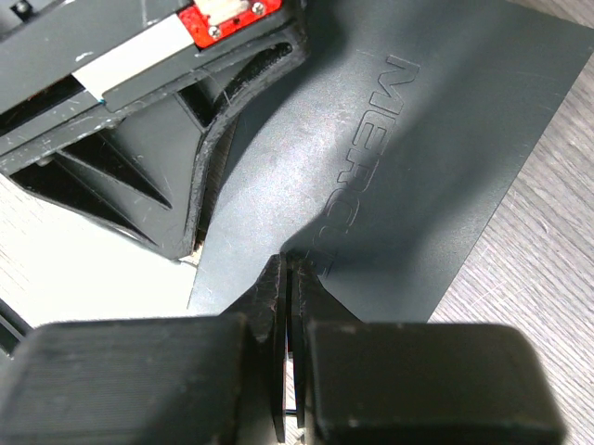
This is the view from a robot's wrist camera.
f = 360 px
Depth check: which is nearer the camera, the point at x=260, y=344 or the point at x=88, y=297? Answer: the point at x=260, y=344
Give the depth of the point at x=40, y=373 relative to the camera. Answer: roughly 3.1 cm
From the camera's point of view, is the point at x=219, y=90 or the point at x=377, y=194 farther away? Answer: the point at x=377, y=194
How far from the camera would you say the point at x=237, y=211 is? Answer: roughly 15.4 cm
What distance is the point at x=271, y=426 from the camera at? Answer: roughly 7.5 cm
